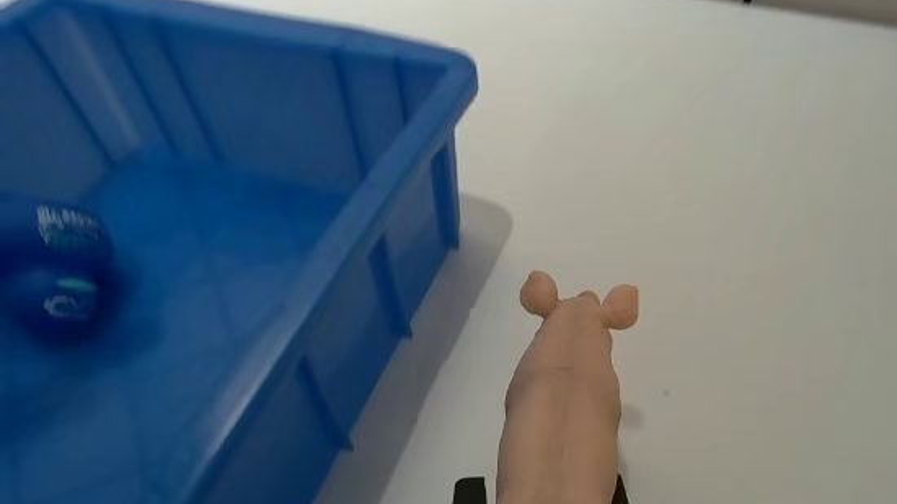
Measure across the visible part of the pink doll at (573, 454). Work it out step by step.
Physical size ≈ 2.8 cm
Endpoints: (499, 443), (618, 461)
Apparent size = sqrt((618 - 499)^2 + (461 - 443)^2) = 120 px
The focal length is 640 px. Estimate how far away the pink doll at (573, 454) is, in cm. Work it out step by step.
Depth = focal length * physical size / apparent size = 640 * 2.8 / 120 = 14.9 cm
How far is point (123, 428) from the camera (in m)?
0.21
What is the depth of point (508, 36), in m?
0.36
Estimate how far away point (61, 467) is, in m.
0.20
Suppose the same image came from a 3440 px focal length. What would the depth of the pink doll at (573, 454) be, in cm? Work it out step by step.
Depth = focal length * physical size / apparent size = 3440 * 2.8 / 120 = 80.3 cm
